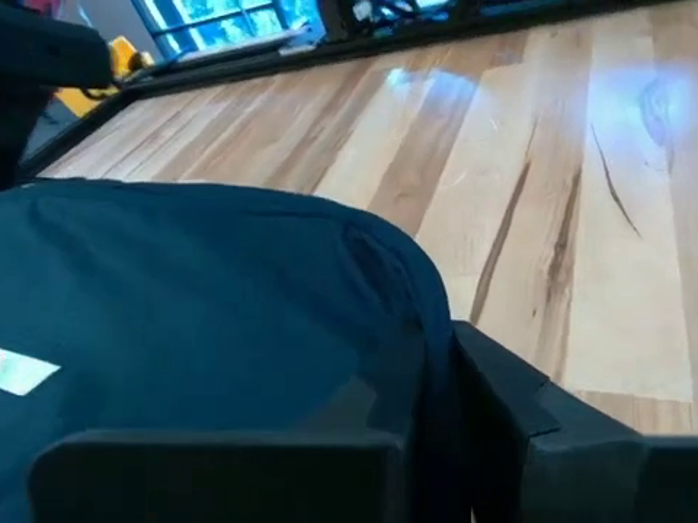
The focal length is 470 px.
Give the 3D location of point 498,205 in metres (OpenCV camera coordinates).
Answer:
(0.097, -0.036, 0.300)

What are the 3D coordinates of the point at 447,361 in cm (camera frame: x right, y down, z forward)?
(1.8, 1.9, 8.7)

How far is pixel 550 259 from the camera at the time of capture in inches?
9.84

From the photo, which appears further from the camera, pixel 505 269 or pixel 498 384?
pixel 505 269

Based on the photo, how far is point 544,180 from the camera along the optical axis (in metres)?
0.303

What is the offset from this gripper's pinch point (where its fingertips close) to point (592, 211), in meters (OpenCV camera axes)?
(0.126, -0.049, 0.160)

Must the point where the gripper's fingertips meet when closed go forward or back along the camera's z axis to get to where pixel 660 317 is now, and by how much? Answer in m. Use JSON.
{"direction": "forward", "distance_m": 0.093}

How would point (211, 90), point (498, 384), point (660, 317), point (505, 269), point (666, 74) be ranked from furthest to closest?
1. point (211, 90)
2. point (666, 74)
3. point (505, 269)
4. point (660, 317)
5. point (498, 384)

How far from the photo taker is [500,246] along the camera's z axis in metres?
0.269

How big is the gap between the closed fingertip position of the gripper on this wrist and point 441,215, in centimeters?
21.1

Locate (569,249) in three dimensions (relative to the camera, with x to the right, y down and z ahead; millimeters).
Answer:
(121, -7, 251)

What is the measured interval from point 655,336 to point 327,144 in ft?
1.066

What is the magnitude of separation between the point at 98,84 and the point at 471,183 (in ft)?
0.756

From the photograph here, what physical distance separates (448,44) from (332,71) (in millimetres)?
147

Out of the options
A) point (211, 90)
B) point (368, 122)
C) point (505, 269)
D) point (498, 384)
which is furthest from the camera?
point (211, 90)

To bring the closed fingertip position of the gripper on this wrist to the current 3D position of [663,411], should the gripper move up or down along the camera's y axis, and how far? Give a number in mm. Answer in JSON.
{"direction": "down", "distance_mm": 38}

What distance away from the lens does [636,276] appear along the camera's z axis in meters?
0.223

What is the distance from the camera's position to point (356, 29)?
0.576m

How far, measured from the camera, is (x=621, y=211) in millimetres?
260

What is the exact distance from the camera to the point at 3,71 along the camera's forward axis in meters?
0.233

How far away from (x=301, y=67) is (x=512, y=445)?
645mm

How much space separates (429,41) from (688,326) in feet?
1.517

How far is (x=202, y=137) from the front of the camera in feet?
1.829

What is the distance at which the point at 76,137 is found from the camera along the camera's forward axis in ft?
2.285

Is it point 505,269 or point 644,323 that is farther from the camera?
point 505,269

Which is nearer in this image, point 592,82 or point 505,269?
point 505,269

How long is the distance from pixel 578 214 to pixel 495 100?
18.2 cm
